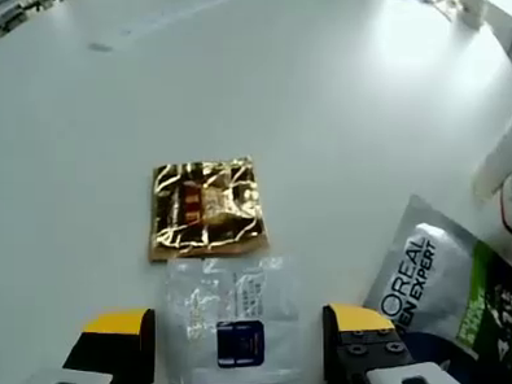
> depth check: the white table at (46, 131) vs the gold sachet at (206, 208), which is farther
The white table is deeper.
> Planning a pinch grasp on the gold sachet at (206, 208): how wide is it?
The gold sachet at (206, 208): about 2.4 in.
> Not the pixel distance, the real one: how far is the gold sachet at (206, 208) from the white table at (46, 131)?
Roughly 6.7 in.
